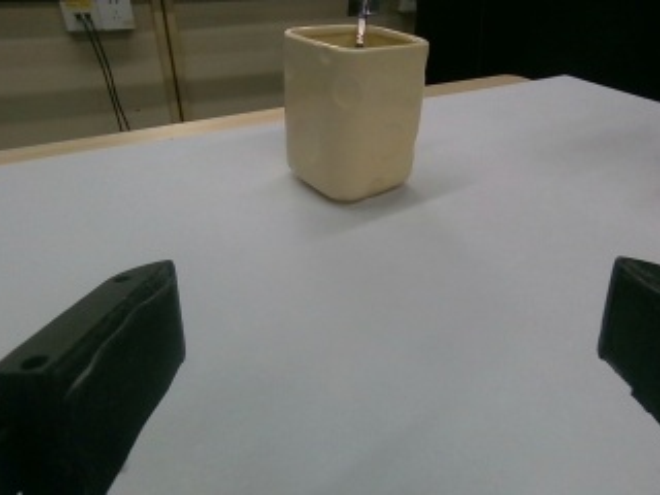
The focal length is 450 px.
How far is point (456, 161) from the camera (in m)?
0.406
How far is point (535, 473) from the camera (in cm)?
17.0
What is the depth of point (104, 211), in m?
0.311
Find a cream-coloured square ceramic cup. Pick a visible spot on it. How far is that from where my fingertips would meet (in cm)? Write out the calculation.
Where the fingertips would meet: pixel (385, 277), depth ≈ 11.4 cm
Cream-coloured square ceramic cup: pixel (357, 108), depth ≈ 28.6 cm
Forward = object depth − fingertip depth = 28.6 − 11.4 = 17.2 cm
Right of the fingertips ≈ -0.3 cm
Down from the fingertips ≈ -9.7 cm
Distance = √(forward² + right² + down²) = √(17.2² + (-0.3)² + (-9.7)²) = 19.7 cm
